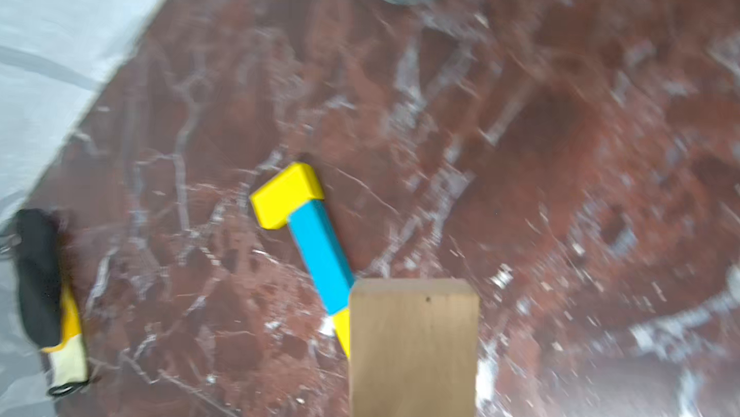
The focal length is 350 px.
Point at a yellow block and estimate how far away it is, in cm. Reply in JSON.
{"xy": [291, 189], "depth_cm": 29.9}
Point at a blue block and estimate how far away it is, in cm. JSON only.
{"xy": [325, 260], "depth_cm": 29.0}
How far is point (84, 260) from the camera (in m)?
0.48
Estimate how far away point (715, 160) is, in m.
0.19
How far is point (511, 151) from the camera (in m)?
0.24
